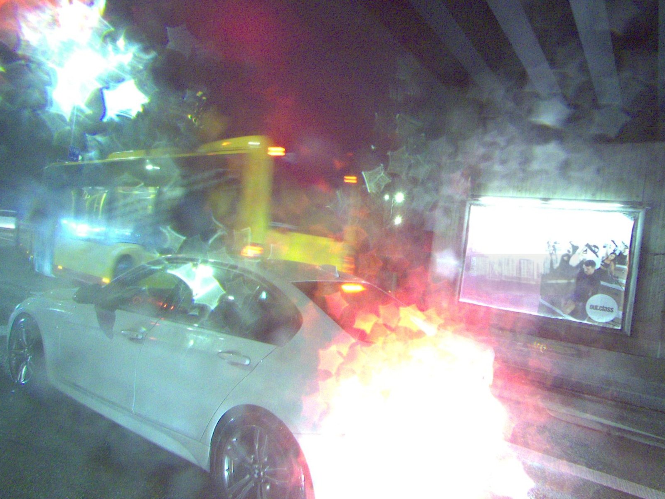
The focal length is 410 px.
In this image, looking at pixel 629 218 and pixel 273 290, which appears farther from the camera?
pixel 629 218

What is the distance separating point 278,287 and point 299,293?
157 millimetres

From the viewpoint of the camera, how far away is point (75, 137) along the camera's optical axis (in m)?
25.0

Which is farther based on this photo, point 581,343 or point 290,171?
point 581,343

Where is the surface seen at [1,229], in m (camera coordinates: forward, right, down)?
(30.35, -23.90, -1.38)

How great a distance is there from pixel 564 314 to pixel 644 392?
11.8 ft

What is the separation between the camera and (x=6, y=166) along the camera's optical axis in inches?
1806

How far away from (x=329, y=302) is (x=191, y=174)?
470cm

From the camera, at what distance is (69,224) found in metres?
9.65

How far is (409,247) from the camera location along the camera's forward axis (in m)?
16.0

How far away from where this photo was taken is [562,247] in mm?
9586

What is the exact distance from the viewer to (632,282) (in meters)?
8.80

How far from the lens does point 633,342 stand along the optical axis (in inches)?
348

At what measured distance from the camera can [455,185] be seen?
1111 cm

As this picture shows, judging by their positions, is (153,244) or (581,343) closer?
(153,244)

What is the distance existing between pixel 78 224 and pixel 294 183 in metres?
5.65

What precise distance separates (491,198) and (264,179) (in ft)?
21.1

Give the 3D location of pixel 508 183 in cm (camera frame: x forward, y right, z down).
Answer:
(1040, 450, -162)

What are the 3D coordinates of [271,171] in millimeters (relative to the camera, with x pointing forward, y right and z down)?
(5688, -841, -1020)

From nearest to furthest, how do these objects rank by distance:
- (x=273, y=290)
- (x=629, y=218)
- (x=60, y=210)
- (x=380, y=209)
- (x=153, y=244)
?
(x=273, y=290), (x=153, y=244), (x=629, y=218), (x=60, y=210), (x=380, y=209)

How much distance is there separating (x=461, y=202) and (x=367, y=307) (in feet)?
29.1

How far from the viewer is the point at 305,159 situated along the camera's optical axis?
612 centimetres

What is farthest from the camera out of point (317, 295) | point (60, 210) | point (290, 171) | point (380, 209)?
point (380, 209)
